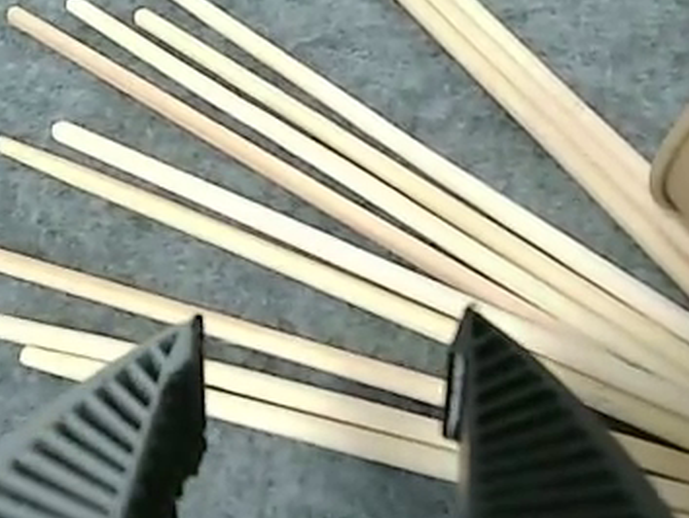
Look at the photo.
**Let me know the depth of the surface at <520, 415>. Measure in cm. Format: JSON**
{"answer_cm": 10.6}

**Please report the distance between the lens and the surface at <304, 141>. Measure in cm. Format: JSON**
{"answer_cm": 21.6}

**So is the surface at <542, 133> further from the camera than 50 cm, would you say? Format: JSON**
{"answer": false}

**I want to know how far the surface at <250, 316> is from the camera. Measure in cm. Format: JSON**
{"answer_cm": 19.7}

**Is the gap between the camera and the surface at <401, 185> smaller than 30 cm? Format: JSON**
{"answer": true}

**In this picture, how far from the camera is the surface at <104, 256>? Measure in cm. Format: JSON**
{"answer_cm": 20.7}

